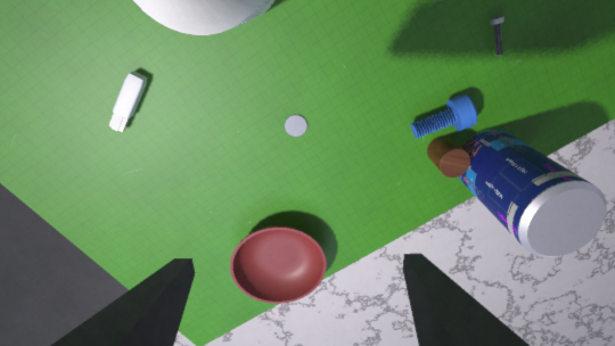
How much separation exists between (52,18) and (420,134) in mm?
319

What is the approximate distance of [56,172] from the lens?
353 millimetres

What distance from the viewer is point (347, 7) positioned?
0.30m

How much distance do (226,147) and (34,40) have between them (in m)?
0.17

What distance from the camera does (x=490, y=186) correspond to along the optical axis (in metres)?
0.30

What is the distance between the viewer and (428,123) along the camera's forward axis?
12.76 inches

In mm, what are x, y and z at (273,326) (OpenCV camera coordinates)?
(-132, 611, 1463)

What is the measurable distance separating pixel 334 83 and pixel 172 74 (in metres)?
0.14

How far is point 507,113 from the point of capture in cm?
34.3

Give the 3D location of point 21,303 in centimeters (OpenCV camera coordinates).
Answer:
(-42.2, 19.2, 56.3)

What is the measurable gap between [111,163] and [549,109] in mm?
426

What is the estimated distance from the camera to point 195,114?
1.094 feet

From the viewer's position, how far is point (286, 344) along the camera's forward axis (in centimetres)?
151.0

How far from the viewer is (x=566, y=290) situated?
1456 millimetres

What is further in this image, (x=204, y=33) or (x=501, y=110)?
(x=501, y=110)
